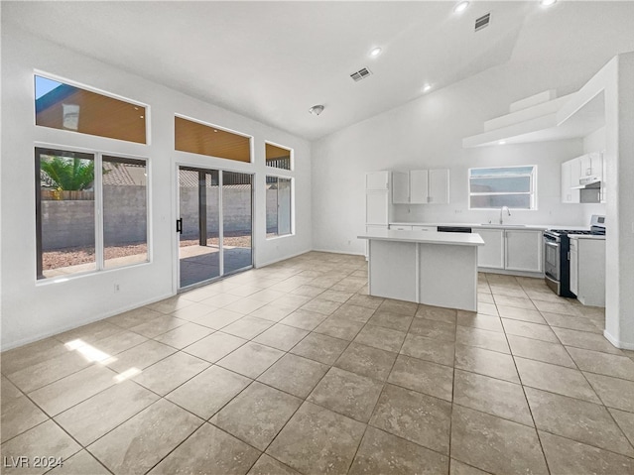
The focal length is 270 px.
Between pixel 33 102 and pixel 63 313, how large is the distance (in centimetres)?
233

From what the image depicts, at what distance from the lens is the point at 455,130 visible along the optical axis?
636 cm

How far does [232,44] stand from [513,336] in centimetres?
484

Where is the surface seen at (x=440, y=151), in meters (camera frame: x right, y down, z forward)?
(2.97, -2.09, 6.61)

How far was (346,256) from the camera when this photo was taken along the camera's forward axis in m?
7.68

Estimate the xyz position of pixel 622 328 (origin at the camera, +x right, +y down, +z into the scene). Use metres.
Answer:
(2.98, 0.89, 2.67)

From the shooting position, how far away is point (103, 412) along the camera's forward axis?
1.92 metres

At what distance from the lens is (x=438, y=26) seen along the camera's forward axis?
4.01m

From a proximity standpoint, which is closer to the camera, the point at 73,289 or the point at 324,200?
the point at 73,289

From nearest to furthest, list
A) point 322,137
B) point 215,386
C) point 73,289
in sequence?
point 215,386
point 73,289
point 322,137

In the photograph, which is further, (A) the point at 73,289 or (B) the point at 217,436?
(A) the point at 73,289

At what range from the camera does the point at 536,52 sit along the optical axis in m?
4.89

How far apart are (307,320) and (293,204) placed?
15.9ft

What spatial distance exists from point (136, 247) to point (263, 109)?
3562 mm

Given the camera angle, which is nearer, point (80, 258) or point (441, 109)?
point (80, 258)

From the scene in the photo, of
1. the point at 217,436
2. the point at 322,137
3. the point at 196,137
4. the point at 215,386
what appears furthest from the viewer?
the point at 322,137

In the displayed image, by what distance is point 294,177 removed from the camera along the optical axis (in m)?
7.66

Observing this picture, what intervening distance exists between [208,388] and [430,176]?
620 cm

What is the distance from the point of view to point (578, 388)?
82.7 inches

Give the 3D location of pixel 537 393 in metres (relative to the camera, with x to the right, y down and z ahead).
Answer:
(1.66, 1.17, 2.06)

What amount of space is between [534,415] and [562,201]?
5321 millimetres

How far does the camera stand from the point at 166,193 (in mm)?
4242

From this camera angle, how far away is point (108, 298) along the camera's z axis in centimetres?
361
